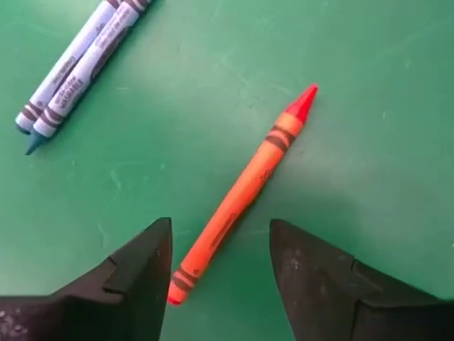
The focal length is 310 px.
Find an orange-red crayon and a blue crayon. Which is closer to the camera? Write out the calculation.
Orange-red crayon: at (284, 132), depth ≈ 11.0 cm
Blue crayon: at (92, 61), depth ≈ 13.3 cm
Comparison: 11.0 < 13.3
Answer: orange-red crayon
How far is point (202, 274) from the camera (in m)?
0.118
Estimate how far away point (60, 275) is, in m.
0.134
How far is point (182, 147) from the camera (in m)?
0.124
